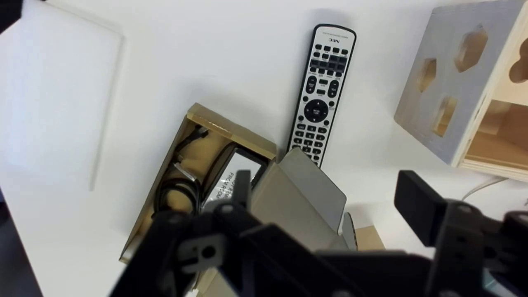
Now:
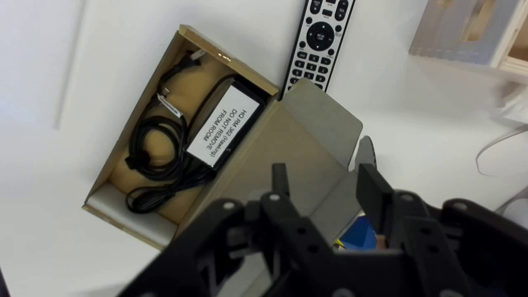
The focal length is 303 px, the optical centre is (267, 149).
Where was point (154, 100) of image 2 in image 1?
[171, 167]
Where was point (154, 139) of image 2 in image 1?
[174, 197]
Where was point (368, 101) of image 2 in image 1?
[359, 159]
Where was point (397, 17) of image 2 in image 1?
[382, 90]
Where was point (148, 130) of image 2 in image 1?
[168, 190]
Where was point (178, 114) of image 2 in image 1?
[192, 179]
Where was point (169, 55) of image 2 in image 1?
[184, 133]
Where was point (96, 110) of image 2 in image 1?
[123, 172]
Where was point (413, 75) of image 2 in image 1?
[398, 137]
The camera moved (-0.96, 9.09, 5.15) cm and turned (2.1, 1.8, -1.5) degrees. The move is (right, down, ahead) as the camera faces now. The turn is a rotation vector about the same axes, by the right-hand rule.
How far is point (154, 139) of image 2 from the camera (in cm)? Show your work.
Same point in image 1: (174, 197)
Lens distortion: small
Corrected for the turn = (174, 197) rotated by (-2.1, -1.8, 1.5) degrees = (161, 206)
Disparity in y = 206 - 139 = 67 px
Pixels from centre = 206 - 149 = 57 px
Depth = (focal length × move down - pixels from centre × move ahead) / disparity = (303 × 9.09 - 57 × 5.15) / 67 = (2754.27 - 293.55) / 67 = 2460.72 / 67 = 36.7 cm
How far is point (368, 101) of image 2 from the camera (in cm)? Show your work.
Same point in image 1: (359, 159)
Lens distortion: small
Corrected for the turn = (359, 159) rotated by (-2.1, -1.8, 1.5) degrees = (348, 172)
Disparity in y = 172 - 101 = 71 px
Pixels from centre = 172 - 149 = 23 px
Depth = (focal length × move down - pixels from centre × move ahead) / disparity = (303 × 9.09 - 23 × 5.15) / 71 = (2754.27 - 118.45) / 71 = 2635.82 / 71 = 37.1 cm
